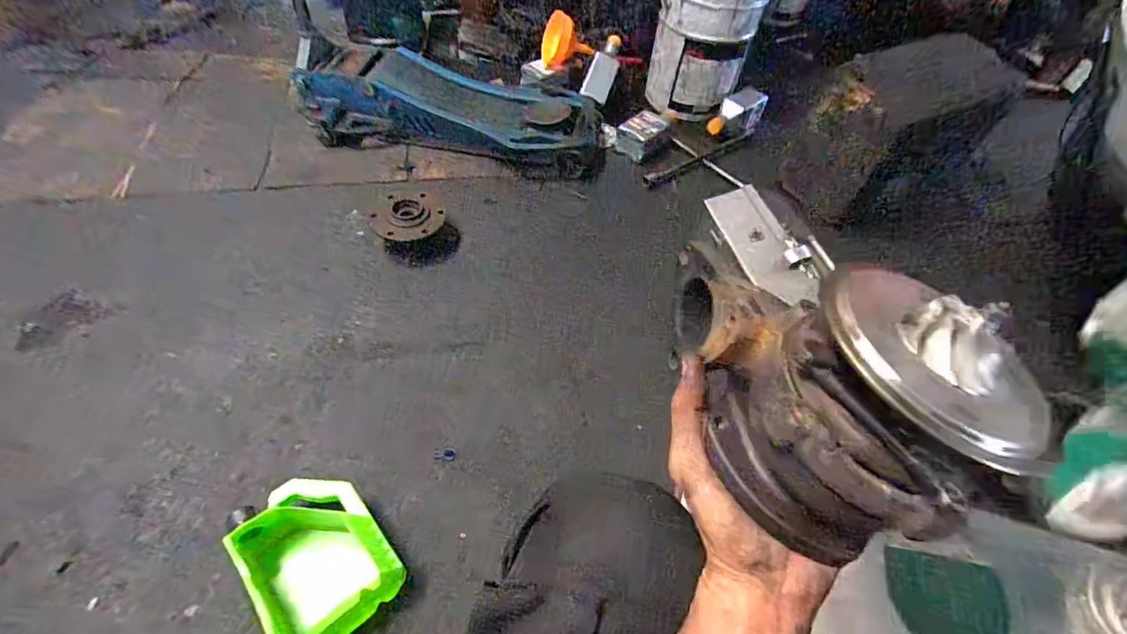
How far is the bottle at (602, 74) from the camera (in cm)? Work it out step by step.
Edge pixels: (617, 35), (592, 99)
True size ≈ 20.5 cm
Apparent size = sqrt((617 - 592)^2 + (99 - 35)^2) = 69 px
Focal length ≈ 510 px
Depth = focal length * true size / apparent size = 510 * 20.5 / 69 = 151.5 cm
